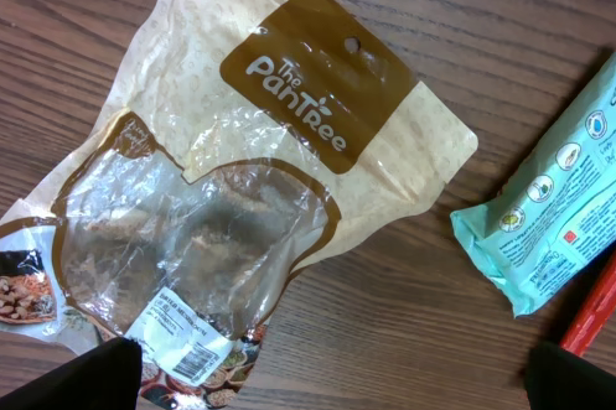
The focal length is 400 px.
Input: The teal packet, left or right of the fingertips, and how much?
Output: It comes to 0.116 m right.
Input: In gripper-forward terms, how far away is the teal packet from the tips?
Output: 0.110 m forward.
